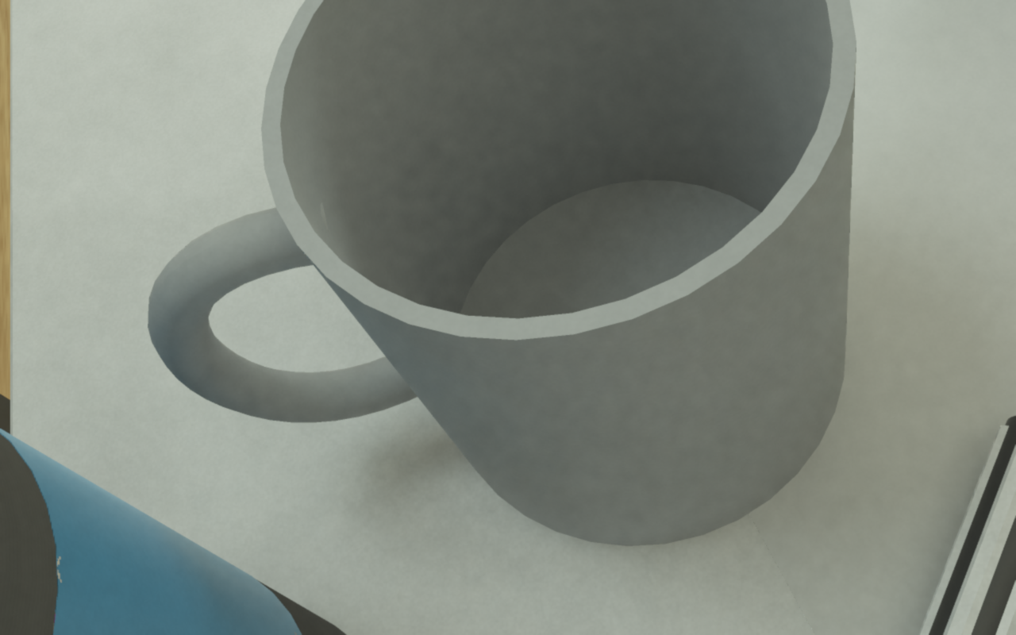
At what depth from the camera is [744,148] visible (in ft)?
0.77

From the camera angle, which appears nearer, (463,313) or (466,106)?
(466,106)

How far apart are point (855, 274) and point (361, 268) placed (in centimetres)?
10.8

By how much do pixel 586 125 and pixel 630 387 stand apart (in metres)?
0.10

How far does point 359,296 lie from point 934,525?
12.5 centimetres

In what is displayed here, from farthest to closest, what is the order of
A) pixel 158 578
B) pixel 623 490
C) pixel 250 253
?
pixel 623 490, pixel 250 253, pixel 158 578

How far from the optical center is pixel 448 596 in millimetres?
236

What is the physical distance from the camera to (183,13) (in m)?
0.33

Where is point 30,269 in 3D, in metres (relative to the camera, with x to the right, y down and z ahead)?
(-0.122, -0.012, 0.300)

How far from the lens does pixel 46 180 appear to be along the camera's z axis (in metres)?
0.31

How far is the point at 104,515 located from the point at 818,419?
5.15 inches

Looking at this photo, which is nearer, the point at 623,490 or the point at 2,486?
the point at 2,486

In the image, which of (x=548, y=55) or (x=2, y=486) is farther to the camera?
(x=548, y=55)

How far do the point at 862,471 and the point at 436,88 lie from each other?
109 millimetres

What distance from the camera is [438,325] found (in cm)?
15.2

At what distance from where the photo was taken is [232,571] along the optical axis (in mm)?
187

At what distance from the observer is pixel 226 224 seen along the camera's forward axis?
0.604ft

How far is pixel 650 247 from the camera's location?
0.839 feet

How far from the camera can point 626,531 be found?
223 millimetres

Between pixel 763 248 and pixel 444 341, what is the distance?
0.04 m

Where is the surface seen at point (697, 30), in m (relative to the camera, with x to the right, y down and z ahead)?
(0.034, -0.051, 0.210)

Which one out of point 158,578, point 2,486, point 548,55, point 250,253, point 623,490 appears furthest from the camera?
point 548,55

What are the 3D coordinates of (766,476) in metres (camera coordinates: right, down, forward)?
(0.048, 0.029, 0.217)
